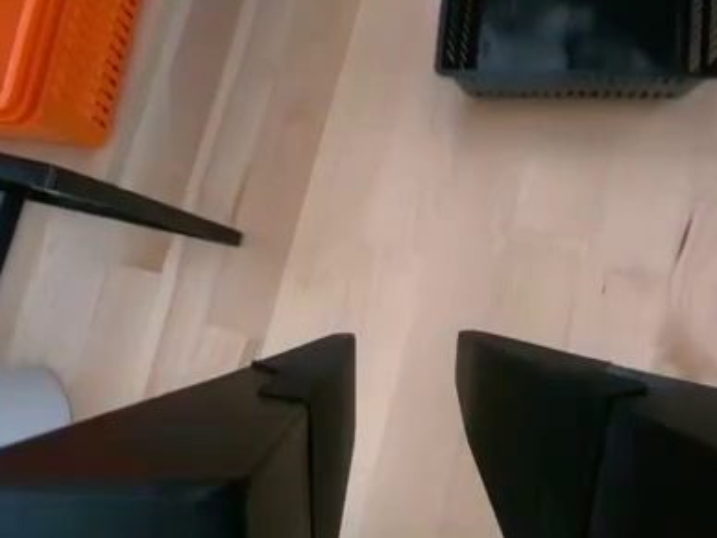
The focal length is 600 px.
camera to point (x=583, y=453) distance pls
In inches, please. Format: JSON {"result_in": 2.7}
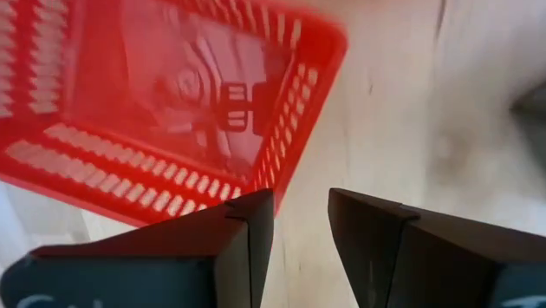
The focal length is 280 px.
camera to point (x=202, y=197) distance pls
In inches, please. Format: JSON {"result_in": 7.9}
